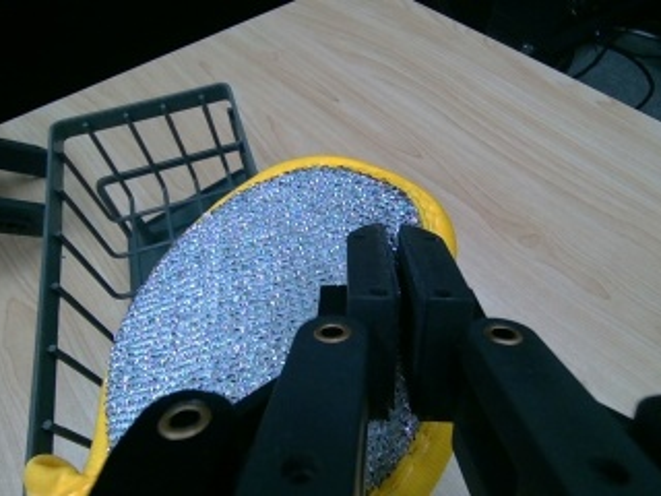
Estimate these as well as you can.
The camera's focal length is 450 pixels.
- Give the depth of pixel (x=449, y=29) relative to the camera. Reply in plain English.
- The depth is 45 cm.
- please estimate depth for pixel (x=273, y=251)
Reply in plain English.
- 13 cm.
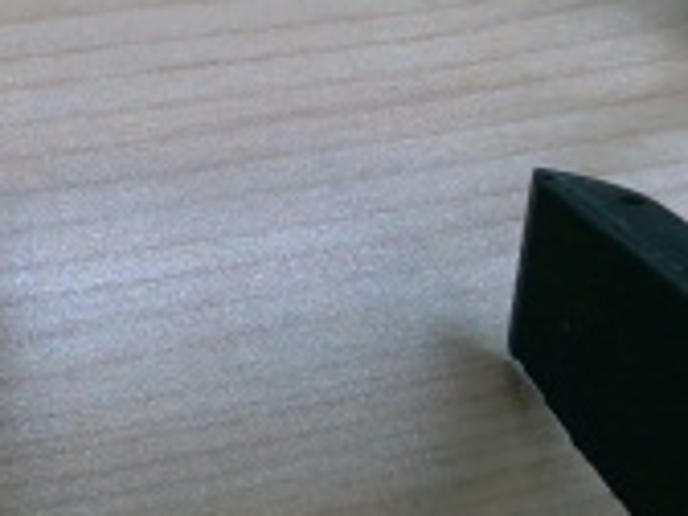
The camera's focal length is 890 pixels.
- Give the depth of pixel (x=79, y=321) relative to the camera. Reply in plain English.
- The depth is 11 cm.
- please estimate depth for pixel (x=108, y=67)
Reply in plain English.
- 13 cm.
